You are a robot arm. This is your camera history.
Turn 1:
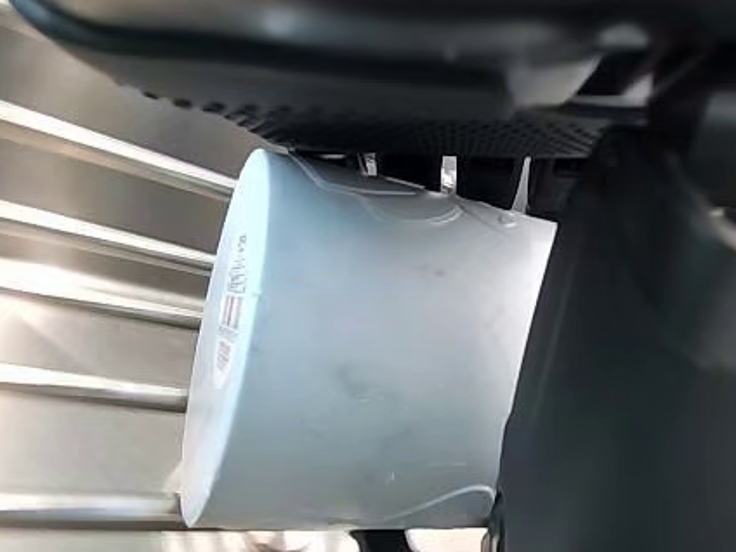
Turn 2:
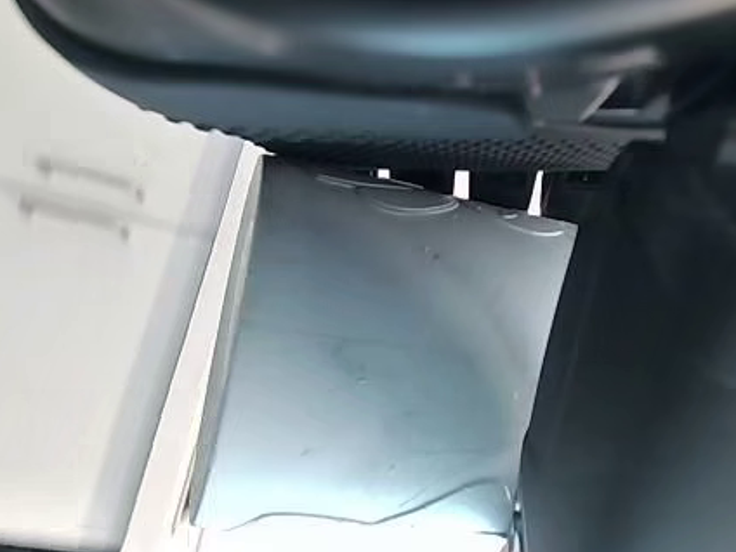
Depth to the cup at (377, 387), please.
roughly 0.087 meters

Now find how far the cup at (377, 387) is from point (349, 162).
roughly 0.038 meters

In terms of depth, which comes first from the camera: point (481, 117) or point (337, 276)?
point (481, 117)

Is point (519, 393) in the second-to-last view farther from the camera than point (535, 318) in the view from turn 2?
no

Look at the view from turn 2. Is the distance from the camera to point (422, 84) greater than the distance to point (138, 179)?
no

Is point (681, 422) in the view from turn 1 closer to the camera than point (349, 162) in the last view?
yes

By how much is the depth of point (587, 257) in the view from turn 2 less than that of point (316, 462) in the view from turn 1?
0.024 meters

